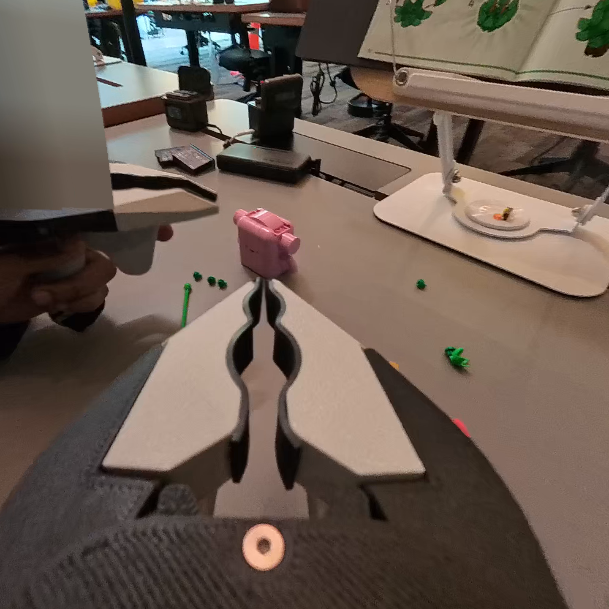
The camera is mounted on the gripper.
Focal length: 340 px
Prompt: Pixel (606, 350) or pixel (202, 408), which one's closer? Answer in a sentence.
Response: The nearer one is pixel (202, 408).

Prompt: For this image, determine the depth of pixel (210, 15). Tell me briefly.
Response: Maybe 2178 millimeters.

Prompt: Does the camera see pixel (487, 300) from a shorter distance than pixel (134, 82)?
Response: Yes

Prompt: Compute the norm of the vector from pixel (134, 82) to pixel (202, 408). Tell me briefly.
Response: Approximately 996 millimeters.

Prompt: Tell me the distance from the camera to pixel (412, 401). Answer in a sentence.
Response: The depth is 82 millimeters.

Prompt: What's the z-distance of pixel (303, 333) from the camera? Tell me briefly.
Response: Maybe 101 millimeters.

Prompt: Next, the distance between pixel (606, 350) and pixel (487, 300). Tell me briefly.
Response: Around 83 millimeters, point to point.

